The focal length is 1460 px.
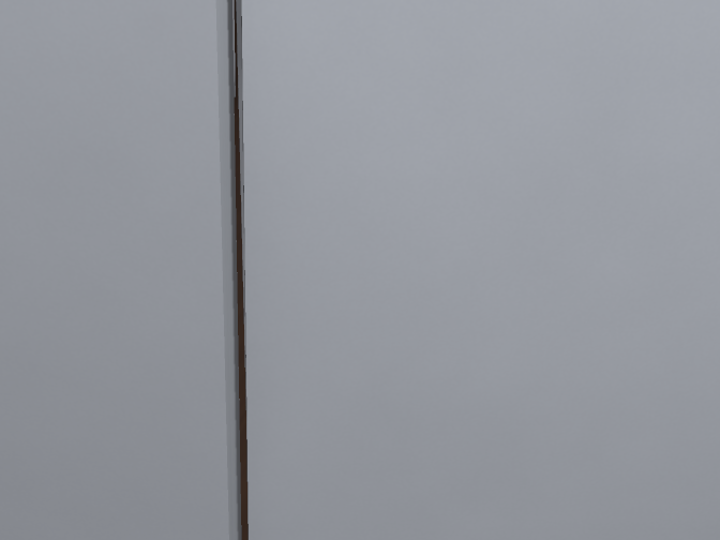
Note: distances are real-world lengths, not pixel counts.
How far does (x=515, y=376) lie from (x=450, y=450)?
0.077ft

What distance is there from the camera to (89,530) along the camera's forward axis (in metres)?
0.309

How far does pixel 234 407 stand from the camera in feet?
0.968

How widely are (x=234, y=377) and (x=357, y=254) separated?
1.55 inches

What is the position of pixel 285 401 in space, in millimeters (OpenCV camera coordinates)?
(-15, 26, 293)

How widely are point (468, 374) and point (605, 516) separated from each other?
0.181 feet

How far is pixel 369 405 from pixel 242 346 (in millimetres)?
132

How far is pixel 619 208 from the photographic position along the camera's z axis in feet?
0.886

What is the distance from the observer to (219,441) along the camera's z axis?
0.290 metres

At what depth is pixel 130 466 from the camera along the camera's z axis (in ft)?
0.972

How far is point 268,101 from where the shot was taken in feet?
0.821

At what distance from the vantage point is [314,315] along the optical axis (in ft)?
0.919

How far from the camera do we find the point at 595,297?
28.3 centimetres

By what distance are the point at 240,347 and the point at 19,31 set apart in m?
0.196

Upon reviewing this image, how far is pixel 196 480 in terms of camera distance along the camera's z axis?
0.297 meters

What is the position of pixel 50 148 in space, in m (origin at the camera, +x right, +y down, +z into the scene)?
(-0.053, -0.021, 0.251)

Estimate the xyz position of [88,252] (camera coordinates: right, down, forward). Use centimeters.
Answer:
(-4.9, -0.3, 26.4)
